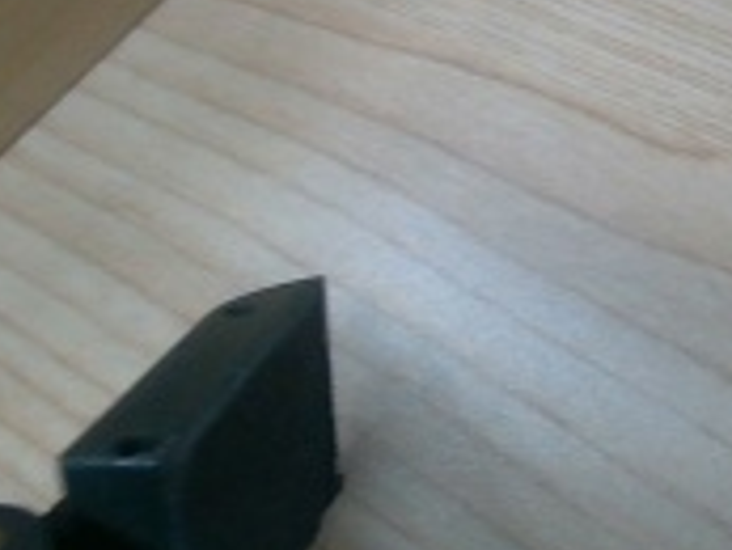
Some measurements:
<question>Is it the case that the spot at (99, 78) is closer to the camera than the spot at (552, 412)?
Options: No | Yes</question>
<answer>No</answer>
<question>Is the spot at (243, 52) less than 80 millimeters from the camera?
Options: No | Yes</question>
<answer>No</answer>
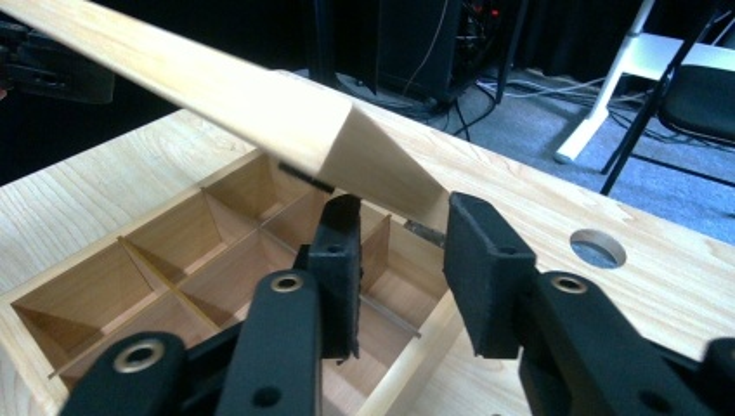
<question>Is it the case that the spot at (349, 323) is closer to the camera than the spot at (19, 205)?
Options: No | Yes</question>
<answer>Yes</answer>
<question>Is the spot at (115, 219) less than 900 millimeters from the camera?
Options: No | Yes</question>
<answer>Yes</answer>
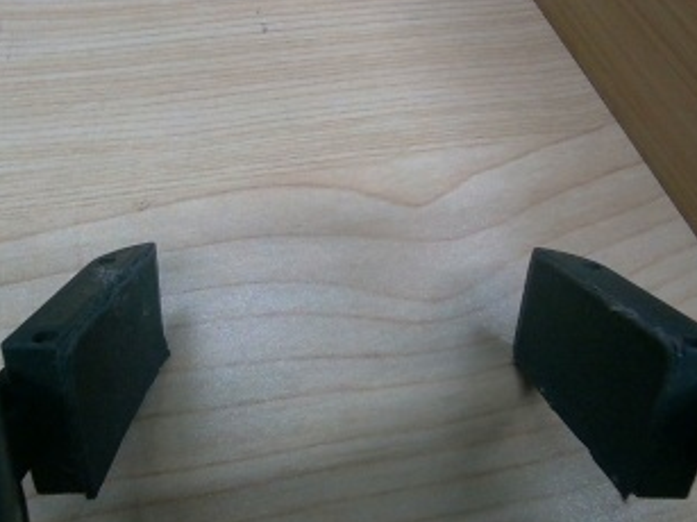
<question>Is it the case that the spot at (353, 264) is closer to the camera than the spot at (321, 44)?
Options: No | Yes</question>
<answer>Yes</answer>
<question>Is the spot at (446, 421) less than 170 millimeters from the camera?
Options: No | Yes</question>
<answer>Yes</answer>
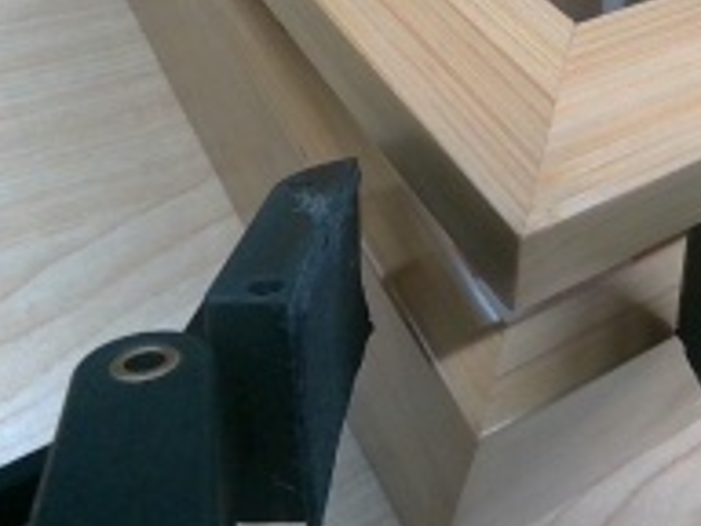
<question>Is it the case that the spot at (337, 16) is closer to the camera than the spot at (173, 389)?
Options: Yes | No</question>
<answer>No</answer>
<question>Is the spot at (439, 217) less than 40 millimeters from the camera?
Options: Yes | No</question>
<answer>No</answer>
